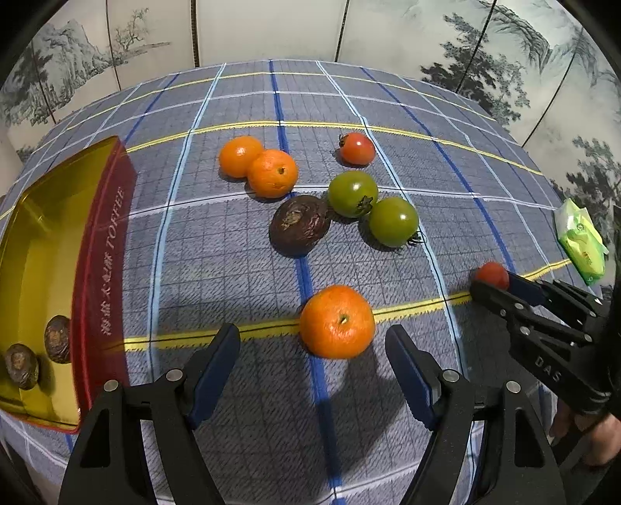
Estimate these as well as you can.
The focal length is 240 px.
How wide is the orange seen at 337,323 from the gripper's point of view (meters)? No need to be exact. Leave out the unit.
0.04
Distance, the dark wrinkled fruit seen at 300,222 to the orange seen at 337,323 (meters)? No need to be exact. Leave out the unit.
0.07
